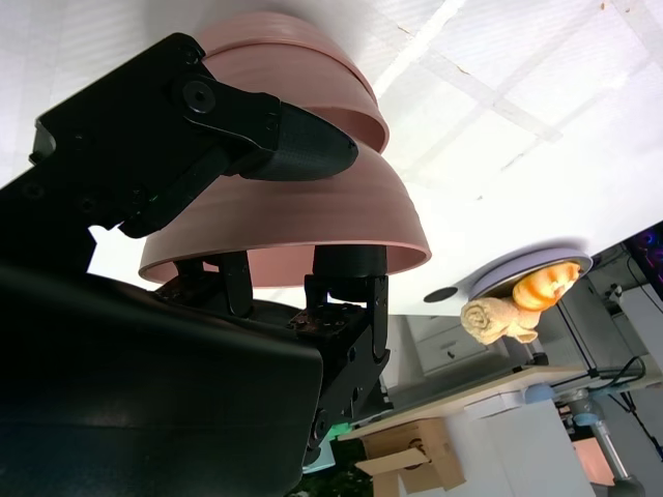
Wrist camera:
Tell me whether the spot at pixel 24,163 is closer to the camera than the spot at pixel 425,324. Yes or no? Yes.
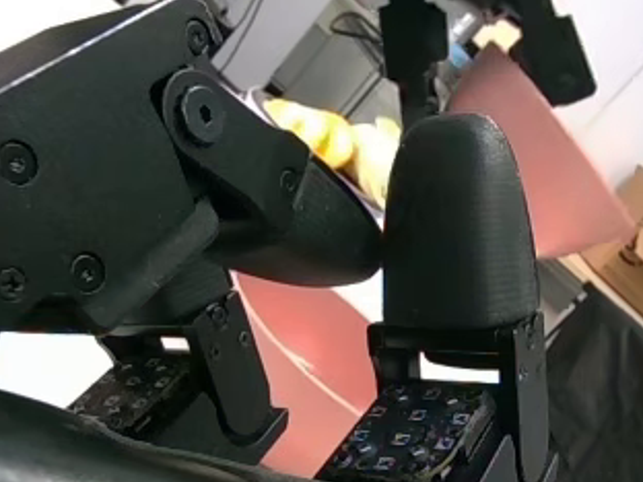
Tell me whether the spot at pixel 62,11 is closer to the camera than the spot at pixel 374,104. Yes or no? Yes.
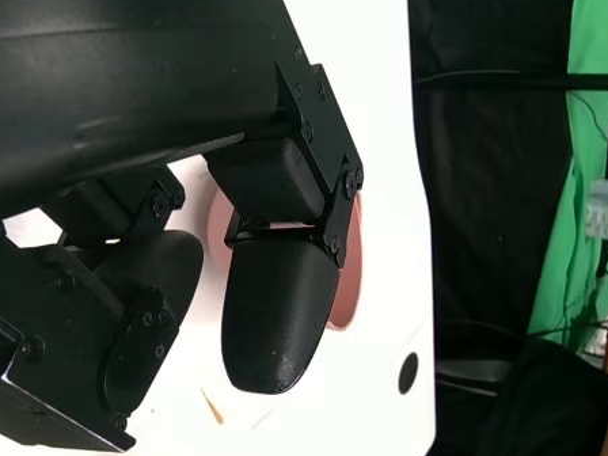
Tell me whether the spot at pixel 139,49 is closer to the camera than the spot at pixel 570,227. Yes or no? Yes.
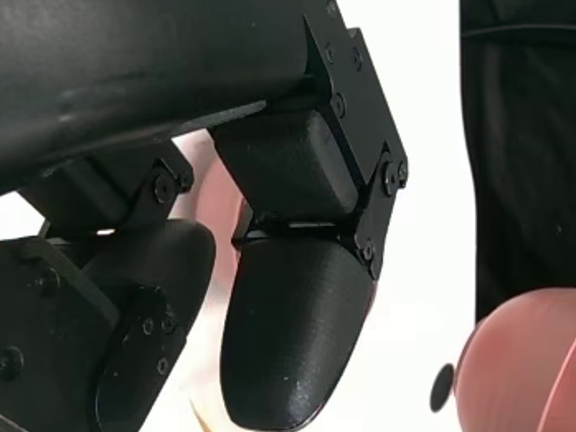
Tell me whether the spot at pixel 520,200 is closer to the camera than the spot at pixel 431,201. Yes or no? No.
